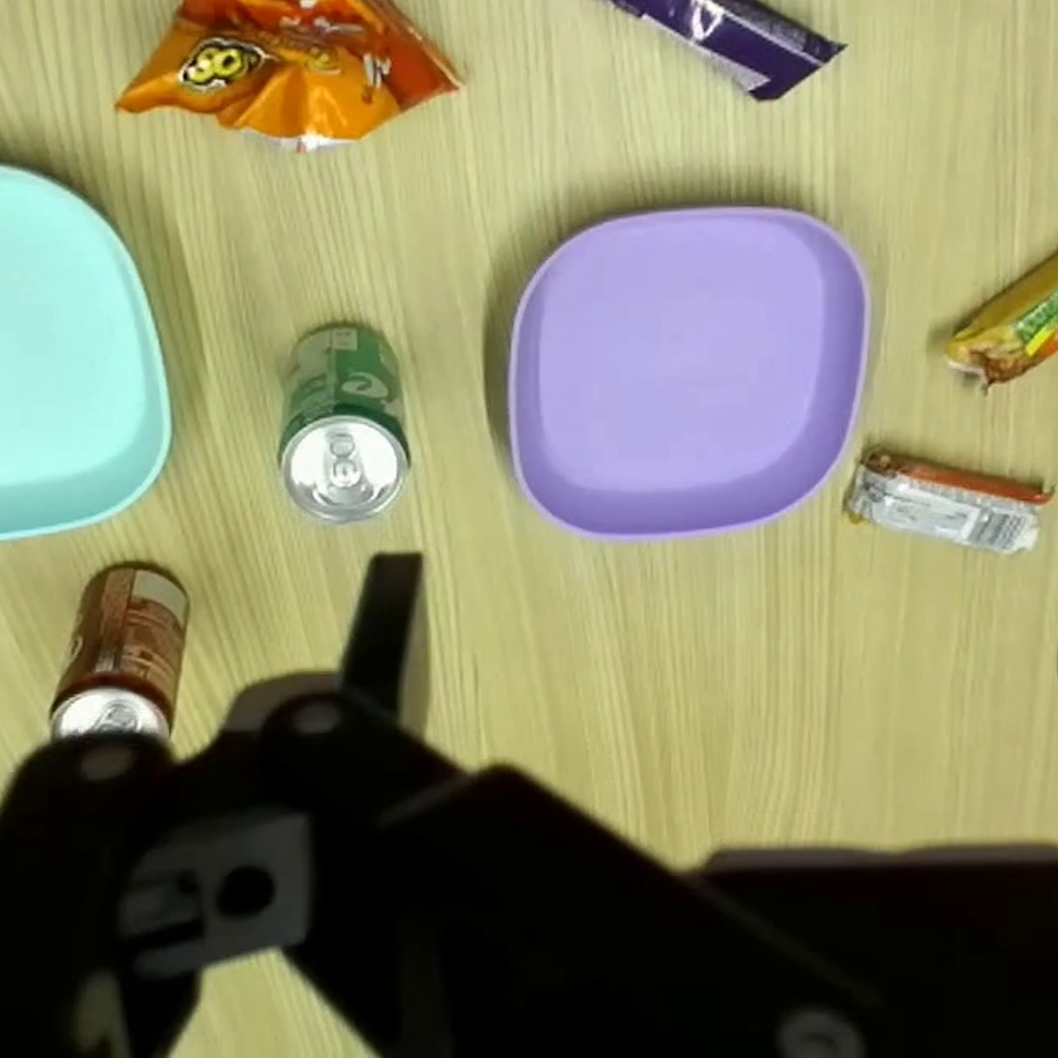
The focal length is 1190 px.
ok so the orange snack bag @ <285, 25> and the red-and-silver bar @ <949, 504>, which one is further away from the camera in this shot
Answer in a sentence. The red-and-silver bar is the farther one.
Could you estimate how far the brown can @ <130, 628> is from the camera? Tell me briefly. About 58.7 centimeters.
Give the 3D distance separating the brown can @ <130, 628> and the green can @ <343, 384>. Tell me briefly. 17.7 centimeters
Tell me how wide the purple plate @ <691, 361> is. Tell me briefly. 18.4 centimeters wide.
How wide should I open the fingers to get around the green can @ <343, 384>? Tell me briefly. Just about 5.1 centimeters.
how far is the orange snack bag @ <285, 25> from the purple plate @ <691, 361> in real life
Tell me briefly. roughly 26.6 centimeters
